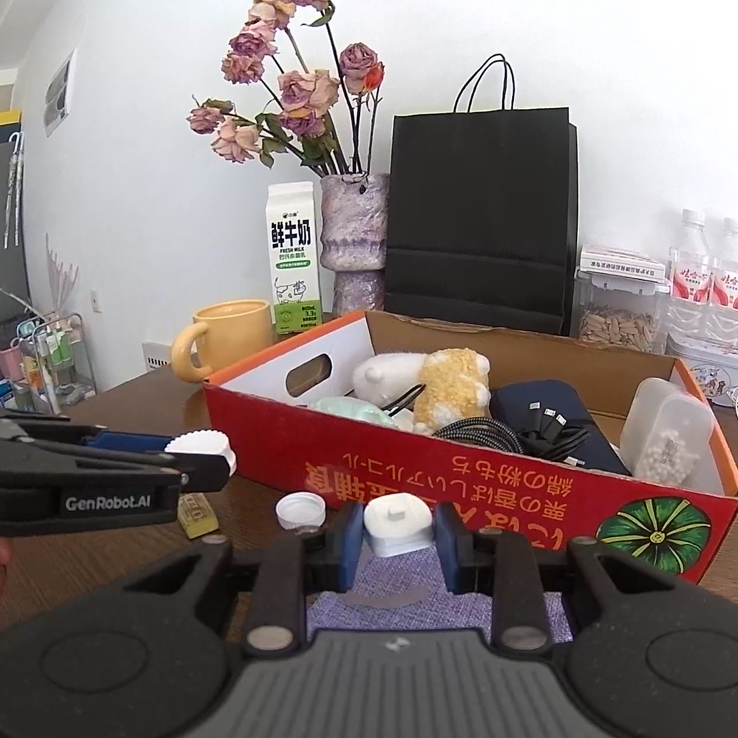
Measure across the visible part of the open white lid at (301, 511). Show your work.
Real size: about 3.2 cm
Edges: (274, 511), (326, 511)
Size in the image = 326 - 274 = 52 px
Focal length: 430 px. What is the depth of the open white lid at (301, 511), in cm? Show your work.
Depth = focal length * real size / size in the image = 430 * 3.2 / 52 = 26.5 cm
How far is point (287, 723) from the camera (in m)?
0.039
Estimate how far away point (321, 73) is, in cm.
43.4
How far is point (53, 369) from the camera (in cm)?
130.0
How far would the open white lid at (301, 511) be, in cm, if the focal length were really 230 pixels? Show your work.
Depth = focal length * real size / size in the image = 230 * 3.2 / 52 = 14.2 cm
